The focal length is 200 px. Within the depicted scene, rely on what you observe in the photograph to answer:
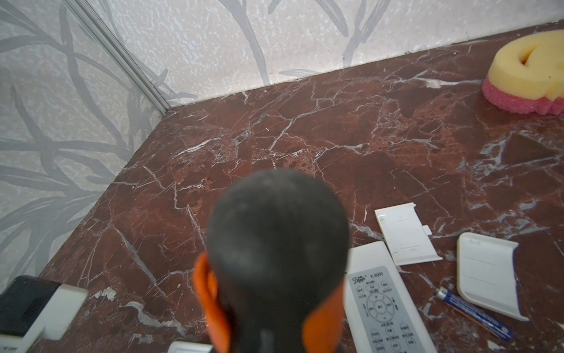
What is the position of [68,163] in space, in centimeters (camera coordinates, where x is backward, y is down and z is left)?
(-48.1, -3.2, 50.0)

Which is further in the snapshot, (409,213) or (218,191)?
(218,191)

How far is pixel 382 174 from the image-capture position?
251 mm

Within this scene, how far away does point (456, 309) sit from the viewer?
0.158 metres

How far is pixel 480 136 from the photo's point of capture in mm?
237

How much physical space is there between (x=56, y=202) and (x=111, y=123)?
0.737 feet

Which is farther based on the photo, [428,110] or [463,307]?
[428,110]

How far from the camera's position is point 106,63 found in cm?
55.1

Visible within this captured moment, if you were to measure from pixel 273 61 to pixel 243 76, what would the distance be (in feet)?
0.327

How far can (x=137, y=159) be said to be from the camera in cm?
50.9

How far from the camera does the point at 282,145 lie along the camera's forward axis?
349mm

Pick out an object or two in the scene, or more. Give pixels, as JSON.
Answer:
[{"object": "orange-and-black screwdriver", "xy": [275, 259]}]

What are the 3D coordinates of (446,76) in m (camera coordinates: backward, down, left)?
(-0.308, -0.146, -0.267)

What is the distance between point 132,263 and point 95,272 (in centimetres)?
7.7

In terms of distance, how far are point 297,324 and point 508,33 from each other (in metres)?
0.510

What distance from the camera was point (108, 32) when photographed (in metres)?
0.527

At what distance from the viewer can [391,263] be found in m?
0.181

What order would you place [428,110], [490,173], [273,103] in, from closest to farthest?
[490,173] < [428,110] < [273,103]
